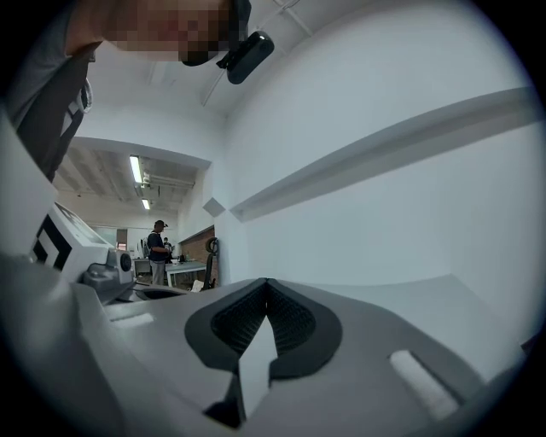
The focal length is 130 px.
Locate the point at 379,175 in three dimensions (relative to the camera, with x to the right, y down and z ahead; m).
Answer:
(0.601, -0.228, 0.577)

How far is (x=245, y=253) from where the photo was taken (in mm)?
1474

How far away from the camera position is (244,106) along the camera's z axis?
147.0 centimetres

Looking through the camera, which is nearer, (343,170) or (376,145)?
(376,145)

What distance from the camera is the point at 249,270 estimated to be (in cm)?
141.3

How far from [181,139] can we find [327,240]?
6.504 ft

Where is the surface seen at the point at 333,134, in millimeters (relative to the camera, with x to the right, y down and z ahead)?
(354, -470, 625)

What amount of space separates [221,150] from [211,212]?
92.1 cm

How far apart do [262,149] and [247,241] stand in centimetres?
98.9

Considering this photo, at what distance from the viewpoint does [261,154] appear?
109.6 centimetres

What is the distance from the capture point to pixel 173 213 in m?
5.849

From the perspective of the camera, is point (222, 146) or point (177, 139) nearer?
point (177, 139)

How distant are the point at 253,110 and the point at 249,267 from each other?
1.853m

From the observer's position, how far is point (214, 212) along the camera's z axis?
5.439 ft

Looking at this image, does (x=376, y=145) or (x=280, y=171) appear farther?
(x=280, y=171)

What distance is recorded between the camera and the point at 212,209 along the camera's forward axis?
161.3cm

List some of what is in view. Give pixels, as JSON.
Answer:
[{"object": "ledge", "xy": [384, 145]}, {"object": "person", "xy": [158, 247]}]

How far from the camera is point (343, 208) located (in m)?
0.731
